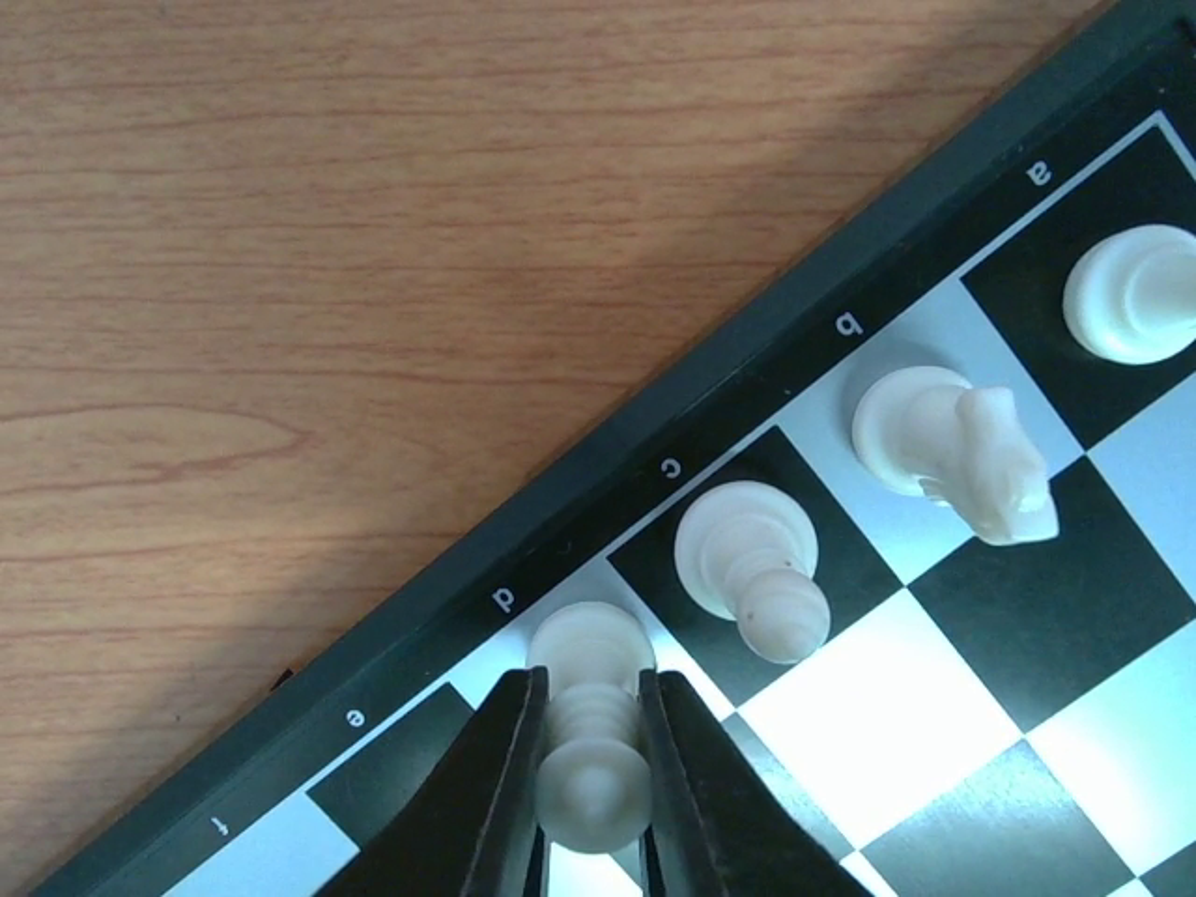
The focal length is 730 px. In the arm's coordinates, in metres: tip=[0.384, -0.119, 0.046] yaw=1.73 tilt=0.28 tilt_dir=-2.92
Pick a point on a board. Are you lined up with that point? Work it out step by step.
Board: pixel (985, 733)
Going straight down, the gripper lands at: (596, 715)
Offset right in the picture ≈ 0.059 m
Offset up in the picture ≈ -0.011 m
Picture right, in the arm's axes = (cos(yaw), sin(yaw)) = (cos(1.73), sin(1.73)) = (-0.159, 0.987)
Picture up, in the arm's axes = (-sin(yaw), cos(yaw)) = (-0.987, -0.159)
Move = offset right · picture right + offset up · picture up = 0.059 · (-0.159, 0.987) + (-0.011) · (-0.987, -0.159) = (0.001, 0.060) m
Target = tip + move = (0.384, -0.119) + (0.001, 0.060) = (0.385, -0.059) m
Length of the move = √(0.001² + 0.060²) = 0.060 m
Lined up (within 0.02 m)? 0.060 ≥ 0.02, so no
